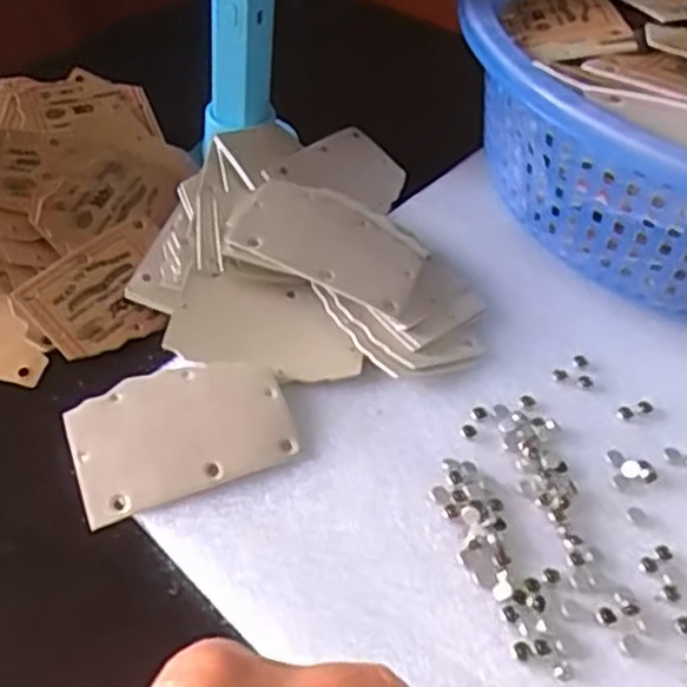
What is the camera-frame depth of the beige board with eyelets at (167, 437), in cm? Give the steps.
Edges: (74, 470), (284, 396)
Actual span parallel to the image plane ≈ 8.8 cm
Span in the image = √((284 - 74)² + (470 - 396)²) = 223 px
Focal length ≈ 830 px
Distance = focal length × actual span / span in the image = 830 × 8.8 / 223 = 32.8 cm
